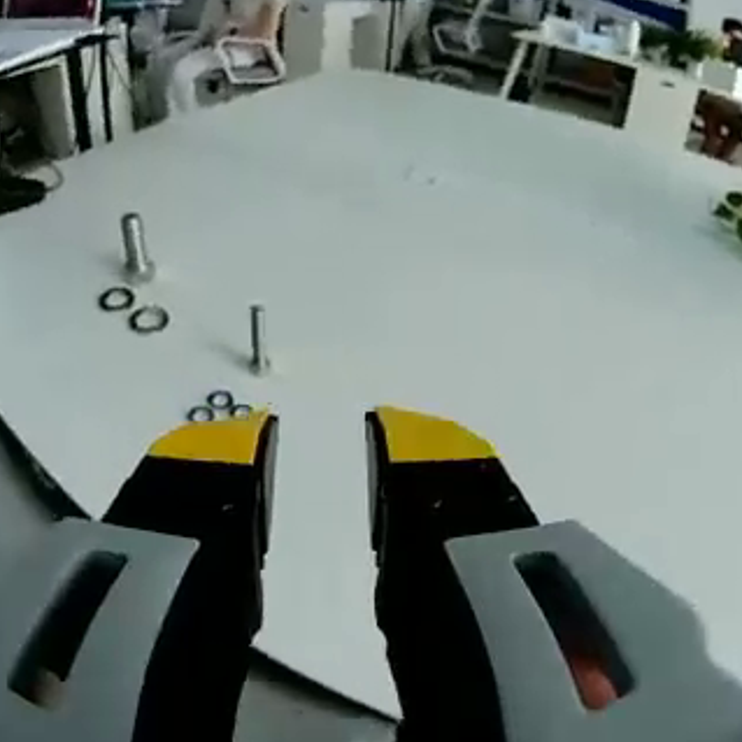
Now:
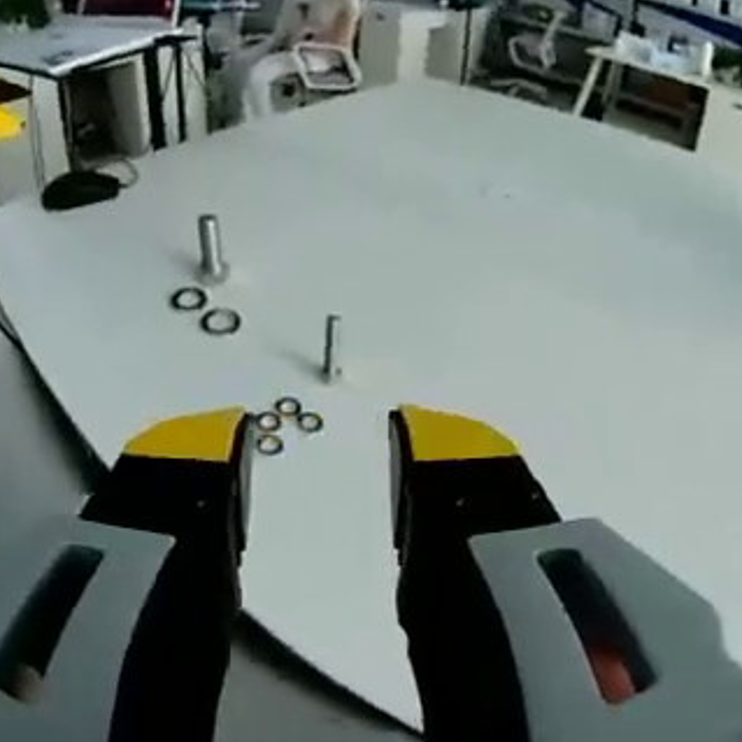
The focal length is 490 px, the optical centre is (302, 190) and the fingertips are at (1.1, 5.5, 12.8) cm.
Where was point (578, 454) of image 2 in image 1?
[521, 433]
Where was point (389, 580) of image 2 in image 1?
[366, 580]
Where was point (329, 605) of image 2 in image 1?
[303, 605]
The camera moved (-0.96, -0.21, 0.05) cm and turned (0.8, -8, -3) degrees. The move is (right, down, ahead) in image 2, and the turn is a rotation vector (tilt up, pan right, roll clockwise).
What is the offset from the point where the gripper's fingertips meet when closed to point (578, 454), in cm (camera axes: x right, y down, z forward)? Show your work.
Match in image 1: (521, 433)
Lens distortion: too large to triangulate
Depth ≈ 26.7 cm
Right of the camera ≈ 19.4 cm
Down from the camera ≈ 18.7 cm
From the fingertips = (right, down, depth) - fingertips = (19.4, 18.7, 26.7) - (1.1, 5.5, 12.8) = (18.3, 13.2, 13.9) cm
Between the fingers? no
